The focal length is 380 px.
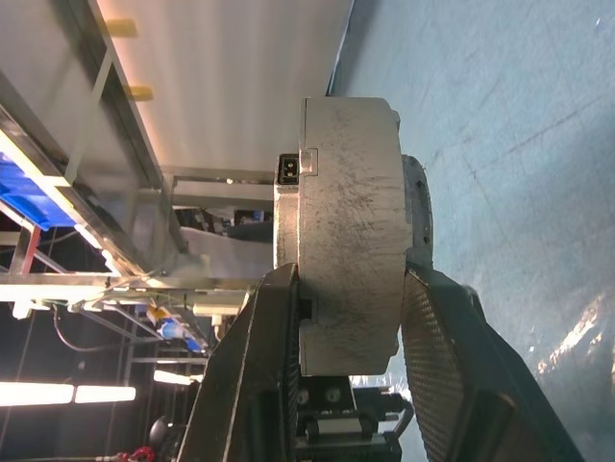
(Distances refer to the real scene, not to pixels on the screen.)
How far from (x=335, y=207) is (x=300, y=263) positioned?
16mm

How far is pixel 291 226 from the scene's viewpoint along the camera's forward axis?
0.102 metres

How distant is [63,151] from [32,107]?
7.3 centimetres

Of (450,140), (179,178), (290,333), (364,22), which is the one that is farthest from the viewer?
(179,178)

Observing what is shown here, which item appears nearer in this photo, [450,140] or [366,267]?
[366,267]

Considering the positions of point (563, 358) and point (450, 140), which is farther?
point (450, 140)

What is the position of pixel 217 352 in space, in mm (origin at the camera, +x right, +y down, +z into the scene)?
(-15, 22, 69)

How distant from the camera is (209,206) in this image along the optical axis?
1013mm

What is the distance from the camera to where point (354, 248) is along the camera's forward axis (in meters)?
0.090

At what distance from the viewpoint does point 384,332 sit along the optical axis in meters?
0.097

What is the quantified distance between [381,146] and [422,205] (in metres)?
0.022

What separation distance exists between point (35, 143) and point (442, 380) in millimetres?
518

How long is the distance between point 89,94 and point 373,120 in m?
0.618

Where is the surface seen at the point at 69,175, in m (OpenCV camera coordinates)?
(-0.310, -0.073, 0.500)

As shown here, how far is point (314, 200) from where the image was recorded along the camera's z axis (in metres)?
0.092

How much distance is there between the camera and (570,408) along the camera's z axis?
0.545 ft

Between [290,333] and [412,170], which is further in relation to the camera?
[412,170]

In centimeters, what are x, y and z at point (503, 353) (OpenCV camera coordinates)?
(3.4, 2.1, 6.4)

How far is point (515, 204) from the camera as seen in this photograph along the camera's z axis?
211 millimetres

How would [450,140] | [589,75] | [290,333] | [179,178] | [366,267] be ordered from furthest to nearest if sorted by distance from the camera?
[179,178] > [450,140] > [589,75] > [366,267] > [290,333]

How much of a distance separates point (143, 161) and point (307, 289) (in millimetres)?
865

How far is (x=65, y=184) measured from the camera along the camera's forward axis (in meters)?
0.500

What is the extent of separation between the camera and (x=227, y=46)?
70.2 cm
